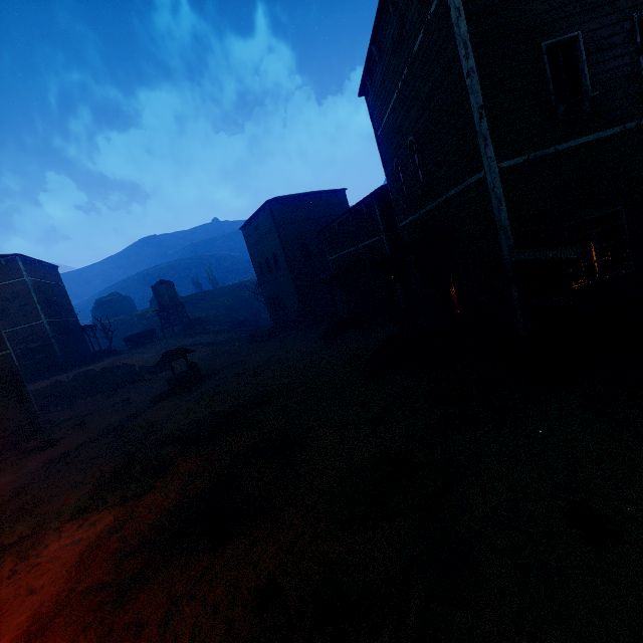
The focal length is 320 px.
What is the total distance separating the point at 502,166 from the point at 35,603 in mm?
12371

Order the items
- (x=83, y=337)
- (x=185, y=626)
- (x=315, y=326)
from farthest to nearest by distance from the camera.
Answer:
(x=83, y=337) > (x=315, y=326) > (x=185, y=626)

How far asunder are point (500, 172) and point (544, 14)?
3.27 m

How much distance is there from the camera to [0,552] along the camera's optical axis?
7.48 meters

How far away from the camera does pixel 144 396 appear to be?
20156 millimetres

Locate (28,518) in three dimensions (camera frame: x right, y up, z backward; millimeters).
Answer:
(-7750, -5224, -8508)

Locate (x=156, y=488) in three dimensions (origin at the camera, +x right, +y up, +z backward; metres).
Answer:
(-4.20, -4.26, -8.18)

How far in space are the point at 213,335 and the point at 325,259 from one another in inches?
632

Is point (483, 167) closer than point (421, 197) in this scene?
Yes

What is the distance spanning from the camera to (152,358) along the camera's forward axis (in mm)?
27703

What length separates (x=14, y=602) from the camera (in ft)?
18.7

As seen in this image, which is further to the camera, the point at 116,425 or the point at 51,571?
the point at 116,425

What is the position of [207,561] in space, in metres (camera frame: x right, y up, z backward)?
(-1.87, -3.94, -5.29)

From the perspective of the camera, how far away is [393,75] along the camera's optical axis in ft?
35.5

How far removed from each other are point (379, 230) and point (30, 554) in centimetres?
1707

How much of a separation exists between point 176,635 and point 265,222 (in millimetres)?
27386

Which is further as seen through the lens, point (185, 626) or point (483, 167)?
point (483, 167)

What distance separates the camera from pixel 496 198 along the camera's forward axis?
7.29 metres

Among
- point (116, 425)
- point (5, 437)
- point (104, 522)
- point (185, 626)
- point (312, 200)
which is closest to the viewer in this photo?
point (185, 626)

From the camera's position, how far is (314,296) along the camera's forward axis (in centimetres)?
2855

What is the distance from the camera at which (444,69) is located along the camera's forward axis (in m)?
7.82

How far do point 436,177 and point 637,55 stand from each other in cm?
461

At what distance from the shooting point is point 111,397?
23453 millimetres
